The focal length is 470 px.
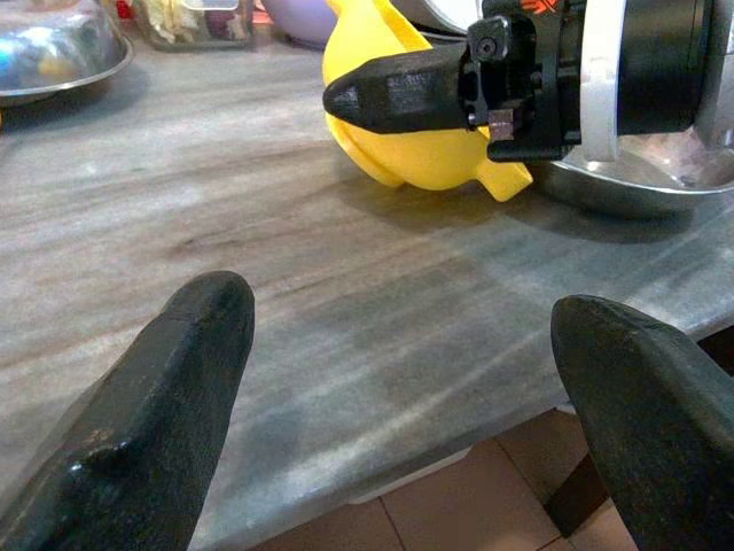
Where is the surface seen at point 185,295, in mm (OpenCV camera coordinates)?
(-34, 4, 84)

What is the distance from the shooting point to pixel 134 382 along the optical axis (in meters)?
0.063

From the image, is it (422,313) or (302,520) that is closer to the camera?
(302,520)

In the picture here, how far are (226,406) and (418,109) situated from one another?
131 mm

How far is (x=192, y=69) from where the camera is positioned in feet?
1.256

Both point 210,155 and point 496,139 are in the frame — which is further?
point 210,155

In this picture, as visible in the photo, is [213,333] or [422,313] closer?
[213,333]

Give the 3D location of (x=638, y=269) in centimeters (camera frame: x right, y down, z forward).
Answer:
(13.3, -0.2, 22.9)

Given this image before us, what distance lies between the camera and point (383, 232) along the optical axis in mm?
229

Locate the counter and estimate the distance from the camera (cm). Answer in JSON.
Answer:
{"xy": [287, 264], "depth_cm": 20.3}

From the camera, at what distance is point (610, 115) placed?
13.8cm

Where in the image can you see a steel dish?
[641, 183]

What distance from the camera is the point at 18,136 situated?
0.867 ft

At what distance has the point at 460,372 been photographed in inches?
6.61

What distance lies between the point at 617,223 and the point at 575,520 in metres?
0.744

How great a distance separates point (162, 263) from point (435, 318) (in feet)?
0.381

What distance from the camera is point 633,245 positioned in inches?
9.59

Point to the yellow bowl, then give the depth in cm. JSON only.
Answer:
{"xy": [424, 155], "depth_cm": 21.4}

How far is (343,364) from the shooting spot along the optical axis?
165mm

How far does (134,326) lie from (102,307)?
0.057 ft
